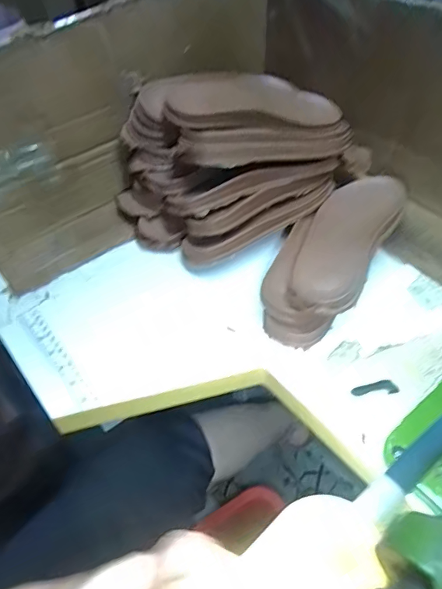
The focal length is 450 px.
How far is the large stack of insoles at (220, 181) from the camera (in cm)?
61.7
